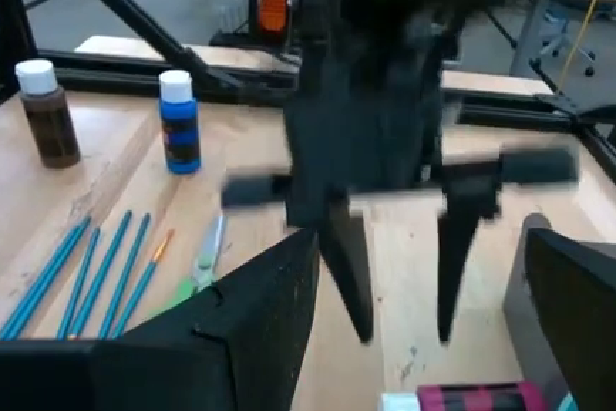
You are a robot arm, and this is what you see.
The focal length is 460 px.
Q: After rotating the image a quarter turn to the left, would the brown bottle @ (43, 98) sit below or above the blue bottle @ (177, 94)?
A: Below.
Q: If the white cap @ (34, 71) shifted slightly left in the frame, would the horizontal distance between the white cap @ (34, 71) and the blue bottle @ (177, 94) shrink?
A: No.
